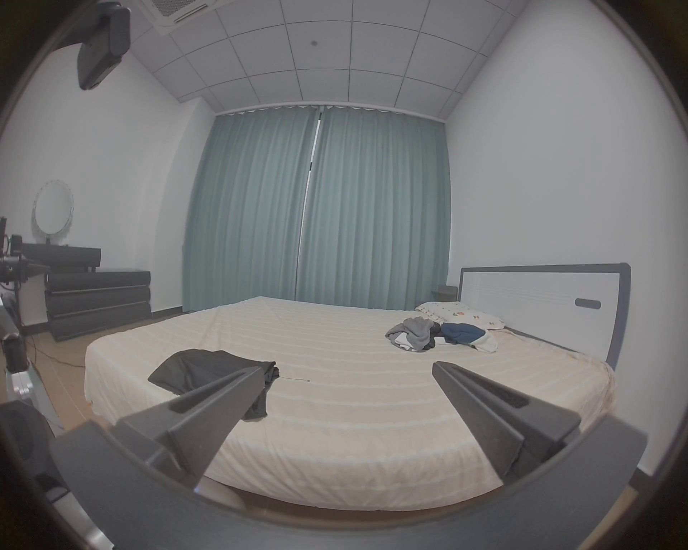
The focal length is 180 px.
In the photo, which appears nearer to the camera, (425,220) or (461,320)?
(461,320)

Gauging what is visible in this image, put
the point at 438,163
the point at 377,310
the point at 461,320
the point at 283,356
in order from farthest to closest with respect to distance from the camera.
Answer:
the point at 438,163, the point at 377,310, the point at 461,320, the point at 283,356

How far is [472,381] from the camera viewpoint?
0.207 ft

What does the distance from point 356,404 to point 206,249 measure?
2410 mm

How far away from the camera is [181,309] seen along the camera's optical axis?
197.2 centimetres

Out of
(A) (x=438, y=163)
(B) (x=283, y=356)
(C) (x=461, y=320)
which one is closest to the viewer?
(B) (x=283, y=356)

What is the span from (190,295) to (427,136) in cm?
368.8

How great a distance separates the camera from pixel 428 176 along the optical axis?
193.1cm

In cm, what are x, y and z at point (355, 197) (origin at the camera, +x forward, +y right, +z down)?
(193.8, 12.7, -85.4)

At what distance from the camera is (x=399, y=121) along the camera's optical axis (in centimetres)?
192.2

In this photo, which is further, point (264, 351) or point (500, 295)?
point (500, 295)

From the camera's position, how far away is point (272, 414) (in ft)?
1.05

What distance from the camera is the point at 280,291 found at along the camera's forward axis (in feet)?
6.42

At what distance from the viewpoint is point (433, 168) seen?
193.0cm

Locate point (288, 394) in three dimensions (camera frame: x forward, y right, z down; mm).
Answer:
(398, -136, 290)

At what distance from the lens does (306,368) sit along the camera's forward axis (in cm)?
53.9

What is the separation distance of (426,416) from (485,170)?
1.95m

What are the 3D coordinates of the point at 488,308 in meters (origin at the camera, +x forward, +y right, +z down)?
(1.236, 1.149, 0.259)

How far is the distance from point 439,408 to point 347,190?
202.3 cm

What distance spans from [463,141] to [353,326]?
7.481 ft

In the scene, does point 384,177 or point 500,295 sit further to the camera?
point 384,177

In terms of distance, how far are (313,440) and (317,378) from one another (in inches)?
8.56

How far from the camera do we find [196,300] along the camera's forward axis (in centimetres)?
198.2
